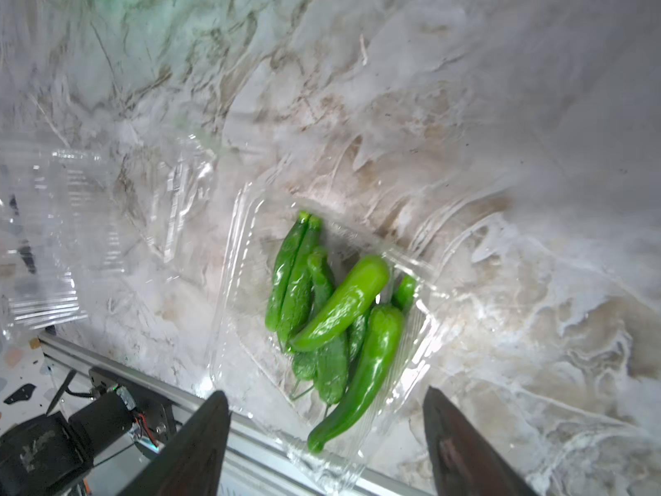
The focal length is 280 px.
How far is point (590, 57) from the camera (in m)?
0.129
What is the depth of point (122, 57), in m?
0.270
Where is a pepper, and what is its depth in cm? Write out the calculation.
Location: (386, 323)
Edge pixels: (331, 439), (397, 308)
Apparent span = sqrt((397 - 331)^2 + (439 - 308)^2) = 147 px
Real span ≈ 9.4 cm
Distance = focal length * real span / apparent span = 280 * 9.4 / 147 = 17.9 cm
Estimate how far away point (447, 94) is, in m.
0.158
